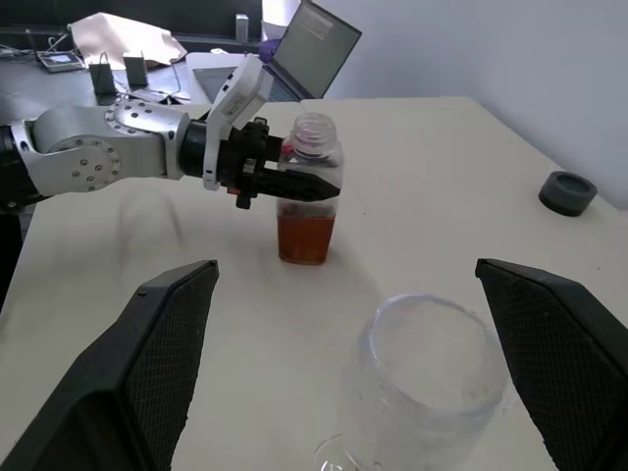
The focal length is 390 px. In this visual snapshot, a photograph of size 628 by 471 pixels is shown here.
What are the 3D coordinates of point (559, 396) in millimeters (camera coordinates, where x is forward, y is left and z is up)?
(71, -46, -30)

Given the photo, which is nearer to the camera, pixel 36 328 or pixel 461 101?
pixel 36 328

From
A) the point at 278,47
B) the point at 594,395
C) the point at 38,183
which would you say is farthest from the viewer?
the point at 278,47

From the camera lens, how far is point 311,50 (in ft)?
3.326

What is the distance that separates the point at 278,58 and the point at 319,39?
6.12 inches

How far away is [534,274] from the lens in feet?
0.268

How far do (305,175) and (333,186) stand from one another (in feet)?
0.090

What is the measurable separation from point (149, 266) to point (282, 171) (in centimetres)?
16.8

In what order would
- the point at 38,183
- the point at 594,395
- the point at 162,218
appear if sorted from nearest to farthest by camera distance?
the point at 594,395 → the point at 38,183 → the point at 162,218

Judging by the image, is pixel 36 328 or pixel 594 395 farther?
pixel 36 328

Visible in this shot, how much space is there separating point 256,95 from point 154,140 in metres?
0.095

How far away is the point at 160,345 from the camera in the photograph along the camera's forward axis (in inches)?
2.64

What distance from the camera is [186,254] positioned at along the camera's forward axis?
400 millimetres

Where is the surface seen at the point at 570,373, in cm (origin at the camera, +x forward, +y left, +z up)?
(6.8, -4.7, -2.5)

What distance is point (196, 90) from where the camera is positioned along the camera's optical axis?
3.358ft

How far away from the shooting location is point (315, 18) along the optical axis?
102.1 centimetres

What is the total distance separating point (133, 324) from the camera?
0.066 meters

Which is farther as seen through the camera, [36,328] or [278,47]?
[278,47]

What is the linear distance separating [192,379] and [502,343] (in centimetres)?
7.2

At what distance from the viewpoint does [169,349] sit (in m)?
0.070

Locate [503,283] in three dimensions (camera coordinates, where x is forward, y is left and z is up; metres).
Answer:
(0.091, -0.046, -0.011)

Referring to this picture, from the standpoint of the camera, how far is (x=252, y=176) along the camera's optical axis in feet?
1.080
